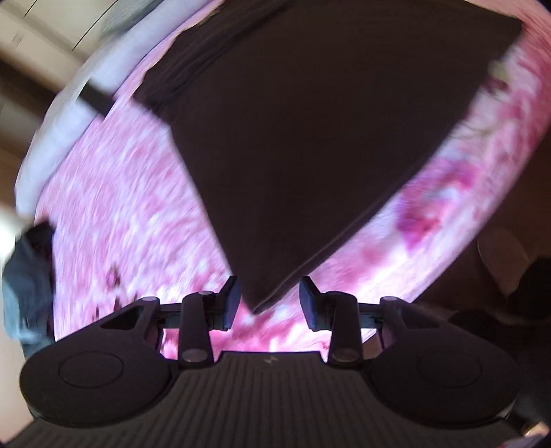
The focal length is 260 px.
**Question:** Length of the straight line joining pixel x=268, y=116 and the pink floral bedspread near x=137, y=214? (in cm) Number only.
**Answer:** 23.7

